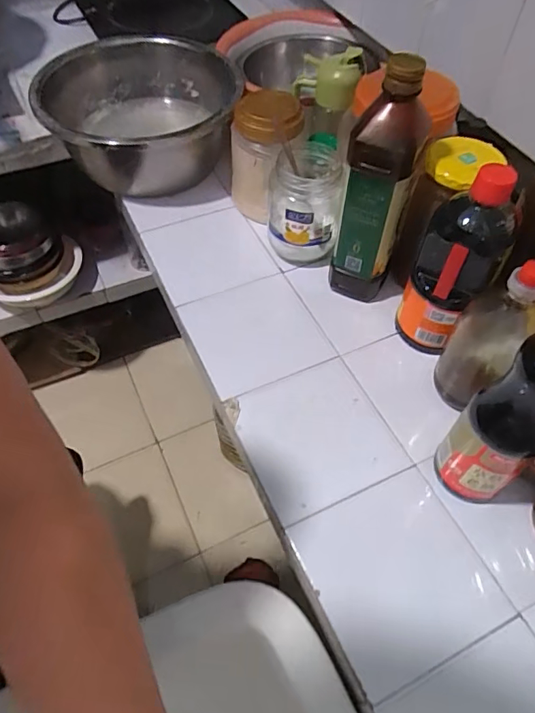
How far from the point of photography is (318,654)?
0.42 metres

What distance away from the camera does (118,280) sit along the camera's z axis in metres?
1.12

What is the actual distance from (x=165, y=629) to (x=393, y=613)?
0.688 ft

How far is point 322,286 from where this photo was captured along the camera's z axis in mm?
635

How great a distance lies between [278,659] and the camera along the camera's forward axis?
43.4 centimetres

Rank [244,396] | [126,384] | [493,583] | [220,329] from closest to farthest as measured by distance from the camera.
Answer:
[493,583], [244,396], [220,329], [126,384]

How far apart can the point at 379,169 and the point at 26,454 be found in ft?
1.30

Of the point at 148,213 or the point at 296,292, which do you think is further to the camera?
the point at 148,213

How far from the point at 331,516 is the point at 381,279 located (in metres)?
0.30

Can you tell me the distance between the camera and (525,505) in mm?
470

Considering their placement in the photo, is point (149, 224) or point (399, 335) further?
point (149, 224)

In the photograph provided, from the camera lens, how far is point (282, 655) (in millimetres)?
433

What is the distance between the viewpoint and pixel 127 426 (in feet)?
4.22

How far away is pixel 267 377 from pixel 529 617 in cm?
33.0

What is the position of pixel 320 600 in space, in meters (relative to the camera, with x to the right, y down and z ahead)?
(0.046, 0.212, 0.425)

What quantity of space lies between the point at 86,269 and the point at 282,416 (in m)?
0.78

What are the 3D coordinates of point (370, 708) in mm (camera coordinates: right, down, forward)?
(81, 275, 381)

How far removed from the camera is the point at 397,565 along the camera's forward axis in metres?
0.45

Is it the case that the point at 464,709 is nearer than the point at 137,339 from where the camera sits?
Yes

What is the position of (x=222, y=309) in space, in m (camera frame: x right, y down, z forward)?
(-0.057, -0.060, 0.618)

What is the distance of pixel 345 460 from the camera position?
1.627ft

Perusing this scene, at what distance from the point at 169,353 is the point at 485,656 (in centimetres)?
110.5

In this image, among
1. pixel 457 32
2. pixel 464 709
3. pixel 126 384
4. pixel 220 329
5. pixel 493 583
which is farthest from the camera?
pixel 126 384
